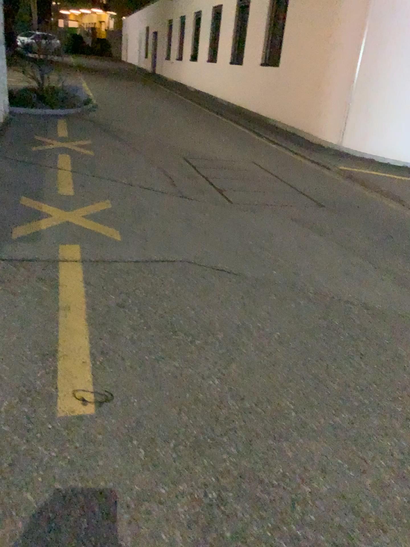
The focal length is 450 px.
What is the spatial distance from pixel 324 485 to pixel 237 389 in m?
0.59

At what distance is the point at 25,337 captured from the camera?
2301 millimetres

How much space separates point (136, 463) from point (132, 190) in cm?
352

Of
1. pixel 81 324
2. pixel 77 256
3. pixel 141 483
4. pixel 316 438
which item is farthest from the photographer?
pixel 77 256

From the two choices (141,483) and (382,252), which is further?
(382,252)

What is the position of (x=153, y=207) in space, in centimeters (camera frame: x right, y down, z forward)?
(-49, -59, 442)

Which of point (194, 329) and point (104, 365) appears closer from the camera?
point (104, 365)

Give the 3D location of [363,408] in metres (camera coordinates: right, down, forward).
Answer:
(0.76, 0.67, 2.17)

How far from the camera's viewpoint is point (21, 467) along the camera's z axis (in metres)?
1.62

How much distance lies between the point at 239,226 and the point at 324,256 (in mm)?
848

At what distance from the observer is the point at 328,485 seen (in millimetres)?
1728

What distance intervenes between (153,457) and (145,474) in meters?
0.08

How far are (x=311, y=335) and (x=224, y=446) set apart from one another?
110 cm

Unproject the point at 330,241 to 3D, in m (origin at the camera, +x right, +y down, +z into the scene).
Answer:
(1.20, -0.25, 4.29)

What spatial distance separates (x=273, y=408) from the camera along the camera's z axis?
81.8 inches

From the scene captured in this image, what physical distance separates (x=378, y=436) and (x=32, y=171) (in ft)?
14.2

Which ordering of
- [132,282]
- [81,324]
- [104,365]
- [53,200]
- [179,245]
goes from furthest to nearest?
[53,200] > [179,245] > [132,282] > [81,324] > [104,365]

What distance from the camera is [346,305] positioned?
3.15 metres

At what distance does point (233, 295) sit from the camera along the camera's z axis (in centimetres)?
305

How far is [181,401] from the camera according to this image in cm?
204

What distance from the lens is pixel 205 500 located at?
1.60m

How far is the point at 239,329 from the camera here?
8.75ft

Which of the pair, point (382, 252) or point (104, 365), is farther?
point (382, 252)
